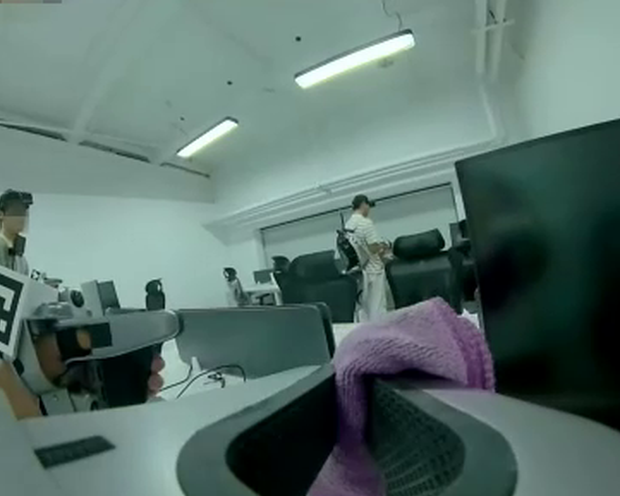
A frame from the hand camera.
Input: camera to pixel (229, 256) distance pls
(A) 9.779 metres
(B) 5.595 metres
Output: (B) 5.595 metres
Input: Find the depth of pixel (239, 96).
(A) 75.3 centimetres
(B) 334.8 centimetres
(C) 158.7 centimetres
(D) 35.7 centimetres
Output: (B) 334.8 centimetres
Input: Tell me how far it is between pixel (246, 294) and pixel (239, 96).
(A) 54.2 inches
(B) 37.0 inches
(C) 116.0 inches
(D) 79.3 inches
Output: (C) 116.0 inches
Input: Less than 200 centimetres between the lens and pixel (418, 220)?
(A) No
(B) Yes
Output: (A) No
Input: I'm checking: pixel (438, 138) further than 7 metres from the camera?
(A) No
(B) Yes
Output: (A) No
